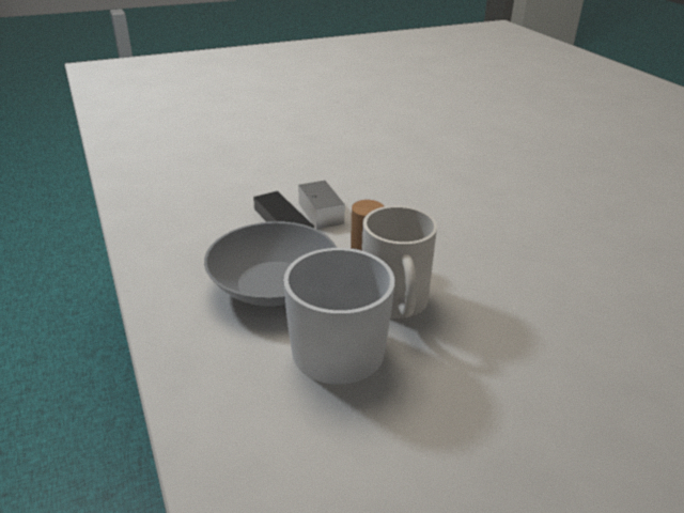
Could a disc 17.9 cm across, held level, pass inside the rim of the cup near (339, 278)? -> No
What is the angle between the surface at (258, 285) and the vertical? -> 90 deg
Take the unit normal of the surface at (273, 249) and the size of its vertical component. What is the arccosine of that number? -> 42 deg
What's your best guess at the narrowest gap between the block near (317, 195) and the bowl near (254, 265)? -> 5.4 cm
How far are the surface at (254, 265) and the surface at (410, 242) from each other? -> 19.9 cm
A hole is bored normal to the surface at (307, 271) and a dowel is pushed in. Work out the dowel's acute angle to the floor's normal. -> 88 deg
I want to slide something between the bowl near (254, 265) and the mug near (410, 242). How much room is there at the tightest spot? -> 2.4 cm
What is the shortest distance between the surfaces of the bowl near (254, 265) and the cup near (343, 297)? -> 0.7 cm
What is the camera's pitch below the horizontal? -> 34 deg
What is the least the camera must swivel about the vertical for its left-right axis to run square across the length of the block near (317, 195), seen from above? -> 23 deg
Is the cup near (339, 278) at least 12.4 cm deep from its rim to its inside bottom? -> No
